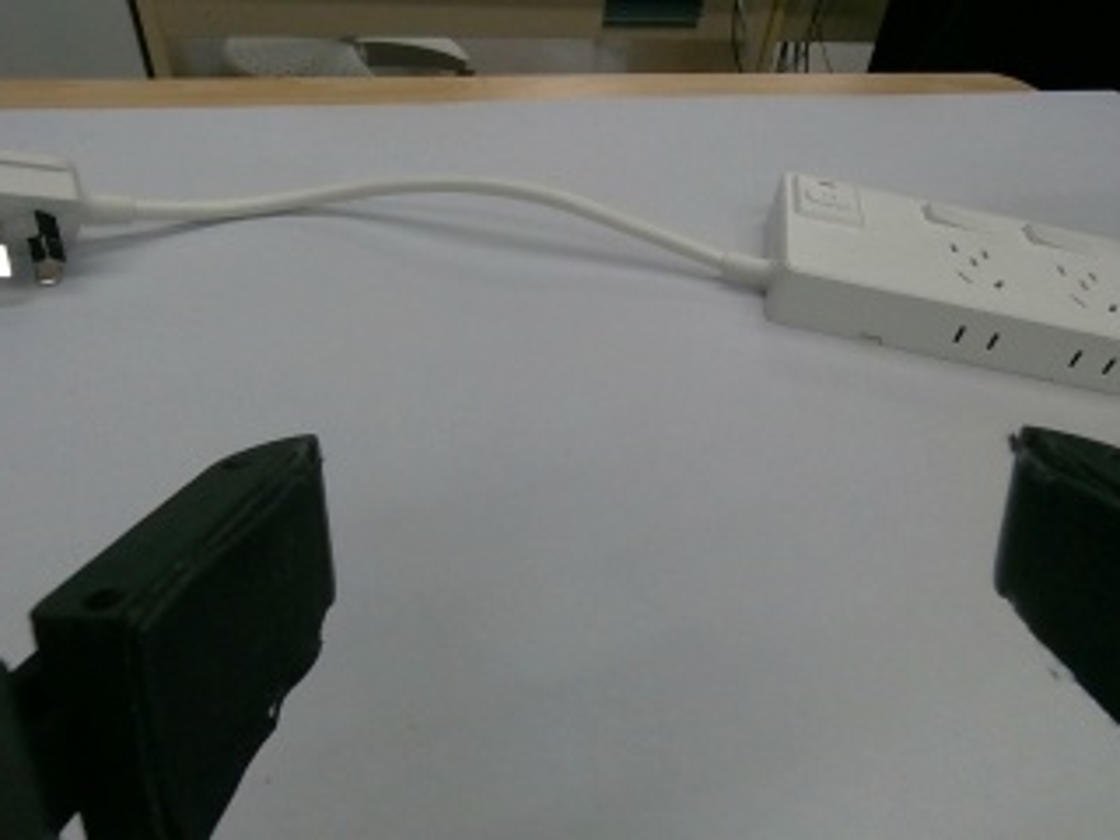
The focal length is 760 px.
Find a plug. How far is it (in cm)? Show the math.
Pixel: (8, 197)
Edges: (0, 278), (15, 153)
Size in the image = sqrt((15 - 0)^2 + (278 - 153)^2) = 126 px
Physical size ≈ 4.1 cm
Depth = focal length * physical size / size in the image = 760 * 4.1 / 126 = 24.7 cm
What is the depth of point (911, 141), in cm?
46.0
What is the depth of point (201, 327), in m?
0.251
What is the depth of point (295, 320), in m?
0.259
